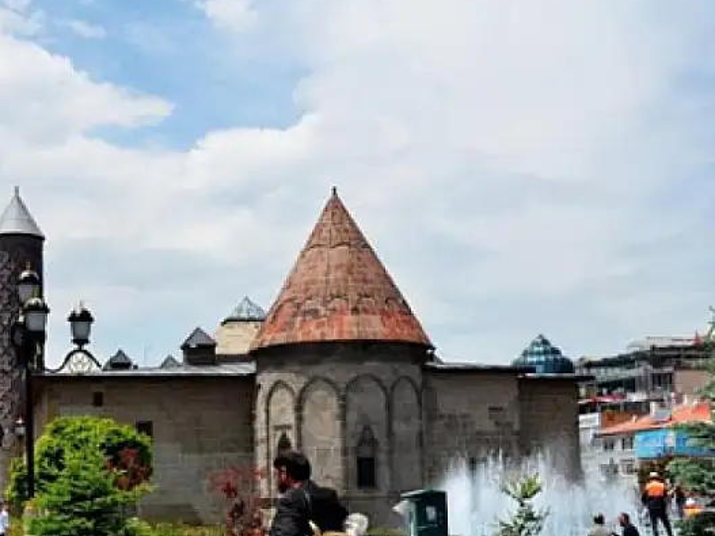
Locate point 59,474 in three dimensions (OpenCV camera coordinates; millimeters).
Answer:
(-3921, 2710, 16547)

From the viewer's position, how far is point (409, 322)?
132 ft

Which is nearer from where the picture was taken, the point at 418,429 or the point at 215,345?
the point at 418,429

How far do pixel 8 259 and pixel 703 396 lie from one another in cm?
4373

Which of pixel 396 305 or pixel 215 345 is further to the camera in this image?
pixel 215 345

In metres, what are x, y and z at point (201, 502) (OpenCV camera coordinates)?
(-5.11, 7.70, 41.52)

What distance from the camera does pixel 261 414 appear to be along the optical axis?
4024cm

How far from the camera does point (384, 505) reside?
38484 millimetres

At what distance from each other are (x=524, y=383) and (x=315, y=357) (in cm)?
1026

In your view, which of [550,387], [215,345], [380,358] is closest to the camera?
[380,358]

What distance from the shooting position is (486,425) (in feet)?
144

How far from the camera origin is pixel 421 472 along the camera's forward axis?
130ft

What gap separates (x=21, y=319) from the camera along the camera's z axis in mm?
20929

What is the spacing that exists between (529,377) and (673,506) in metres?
8.68

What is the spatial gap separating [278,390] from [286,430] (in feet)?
4.33

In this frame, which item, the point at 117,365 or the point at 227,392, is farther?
the point at 117,365

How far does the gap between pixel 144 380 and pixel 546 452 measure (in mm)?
14476

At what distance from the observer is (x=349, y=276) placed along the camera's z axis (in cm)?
4006

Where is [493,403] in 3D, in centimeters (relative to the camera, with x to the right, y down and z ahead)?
(463, 465, 4409)

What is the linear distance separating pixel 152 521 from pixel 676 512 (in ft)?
53.3

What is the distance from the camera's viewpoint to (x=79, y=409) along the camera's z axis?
137 ft

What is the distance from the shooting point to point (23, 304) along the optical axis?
20.7 m

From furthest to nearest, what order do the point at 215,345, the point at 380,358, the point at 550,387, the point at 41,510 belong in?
the point at 215,345
the point at 550,387
the point at 380,358
the point at 41,510
